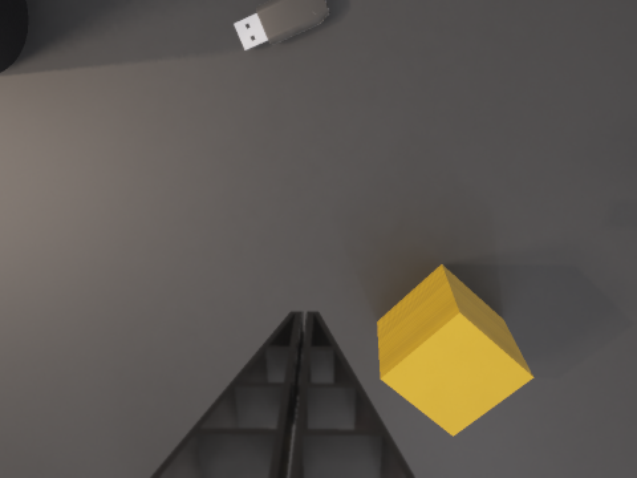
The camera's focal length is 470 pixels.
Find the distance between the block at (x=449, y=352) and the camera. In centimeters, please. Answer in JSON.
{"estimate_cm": 21.4}
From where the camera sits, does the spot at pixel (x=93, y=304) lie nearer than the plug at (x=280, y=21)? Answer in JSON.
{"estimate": false}
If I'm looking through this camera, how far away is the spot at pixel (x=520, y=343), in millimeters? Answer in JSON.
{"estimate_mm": 267}
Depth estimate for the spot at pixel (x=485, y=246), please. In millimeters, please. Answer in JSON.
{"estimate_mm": 246}
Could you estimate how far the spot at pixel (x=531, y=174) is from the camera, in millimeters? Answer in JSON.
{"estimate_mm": 230}
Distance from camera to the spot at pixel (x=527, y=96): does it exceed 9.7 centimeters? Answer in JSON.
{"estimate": true}
